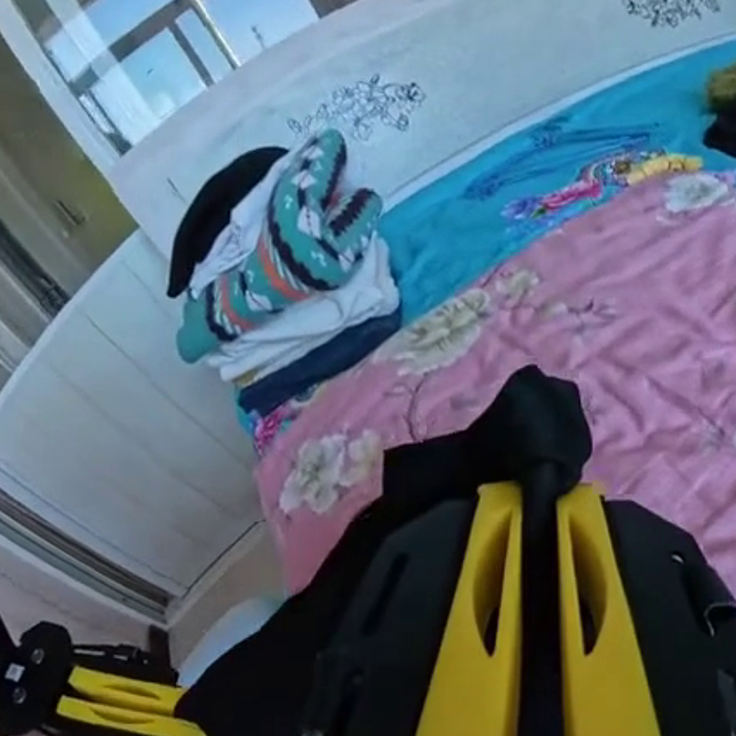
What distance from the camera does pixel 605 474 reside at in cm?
38.6

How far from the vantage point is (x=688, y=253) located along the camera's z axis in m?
0.524

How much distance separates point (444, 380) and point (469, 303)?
6.70 inches

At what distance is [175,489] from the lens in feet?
5.036

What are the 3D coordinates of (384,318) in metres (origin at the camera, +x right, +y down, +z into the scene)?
(0.025, -0.081, 0.823)

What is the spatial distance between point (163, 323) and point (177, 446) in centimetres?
37.8

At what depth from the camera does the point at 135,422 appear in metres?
1.413

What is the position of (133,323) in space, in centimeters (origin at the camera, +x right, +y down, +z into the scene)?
(-63.9, -13.9, 130.5)

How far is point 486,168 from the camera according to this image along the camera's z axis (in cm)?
113.1

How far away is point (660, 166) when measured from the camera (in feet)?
2.441

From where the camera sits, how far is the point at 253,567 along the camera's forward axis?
5.271ft

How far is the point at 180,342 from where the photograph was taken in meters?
0.819

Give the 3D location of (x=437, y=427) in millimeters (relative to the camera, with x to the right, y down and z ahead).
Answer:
(80, 68, 557)

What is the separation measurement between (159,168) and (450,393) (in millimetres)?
897

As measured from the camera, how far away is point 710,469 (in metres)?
0.325

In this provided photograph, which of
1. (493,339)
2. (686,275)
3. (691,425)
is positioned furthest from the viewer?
(493,339)

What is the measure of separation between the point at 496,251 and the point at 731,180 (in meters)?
0.411

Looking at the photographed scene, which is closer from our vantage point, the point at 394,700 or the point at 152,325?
the point at 394,700

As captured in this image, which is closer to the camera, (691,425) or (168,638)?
(691,425)

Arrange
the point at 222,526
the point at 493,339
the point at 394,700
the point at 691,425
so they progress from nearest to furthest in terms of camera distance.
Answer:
the point at 394,700
the point at 691,425
the point at 493,339
the point at 222,526

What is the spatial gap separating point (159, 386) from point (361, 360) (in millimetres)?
835

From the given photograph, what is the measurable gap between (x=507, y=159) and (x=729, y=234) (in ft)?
2.297

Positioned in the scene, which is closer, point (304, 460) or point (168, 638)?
point (304, 460)
